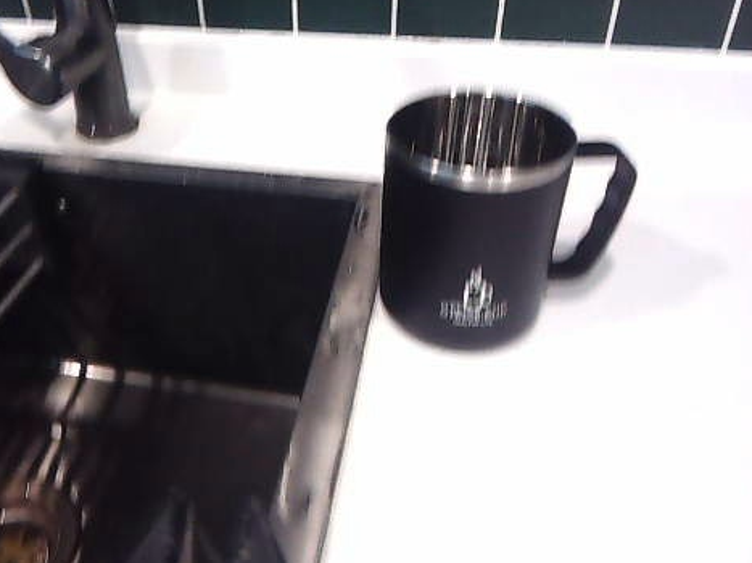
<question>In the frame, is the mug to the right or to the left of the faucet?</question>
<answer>Right.</answer>
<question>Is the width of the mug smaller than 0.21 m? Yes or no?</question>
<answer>Yes.</answer>
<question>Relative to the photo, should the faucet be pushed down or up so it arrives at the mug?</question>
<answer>Down.</answer>
